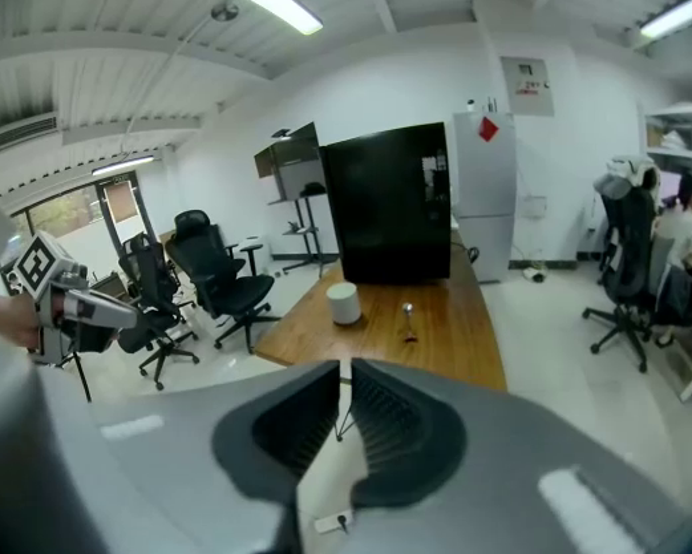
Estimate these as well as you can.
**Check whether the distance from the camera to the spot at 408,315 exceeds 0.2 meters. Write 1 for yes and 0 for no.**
1

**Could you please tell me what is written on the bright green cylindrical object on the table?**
The cylindrical object on the table is actually white, not green, and no writing can be seen on it.

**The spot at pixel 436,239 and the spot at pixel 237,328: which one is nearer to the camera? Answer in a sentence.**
The nearer one is the spot at pixel 436,239.

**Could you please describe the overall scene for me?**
This is a bright office-like room with white walls, a pale shiny floor and strip lights on the ceiling. A table in the middle holds a large black screen, a white cylindrical object and a small shiny object, with black office chairs around the room. The dark jaws of a gripper are visible in the foreground, and another gripper-like device with a black-and-white marker is at the left.

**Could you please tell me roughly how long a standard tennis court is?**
A standard tennis court is about 23.77 metres (78 feet) long.

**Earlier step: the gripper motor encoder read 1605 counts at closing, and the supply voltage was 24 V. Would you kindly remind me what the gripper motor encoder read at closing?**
1605 counts

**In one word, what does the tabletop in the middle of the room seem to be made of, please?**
Wood

